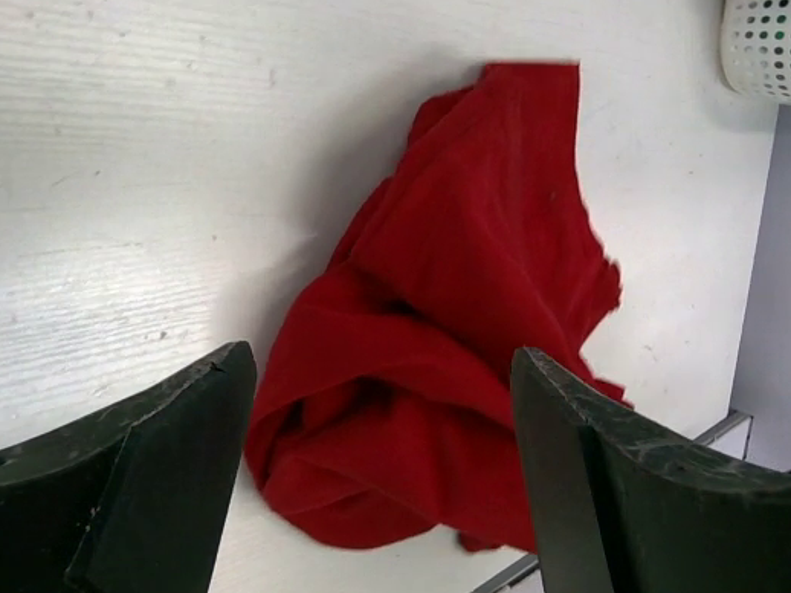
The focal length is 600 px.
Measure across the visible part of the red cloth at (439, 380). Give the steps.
True size ≈ 28.4 cm
Edge pixels: (345, 547), (575, 143)
Size in pixels = √((575 − 345)² + (547 − 143)²) = 465 px
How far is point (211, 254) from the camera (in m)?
0.26
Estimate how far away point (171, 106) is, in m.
0.23
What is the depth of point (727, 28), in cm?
49.8
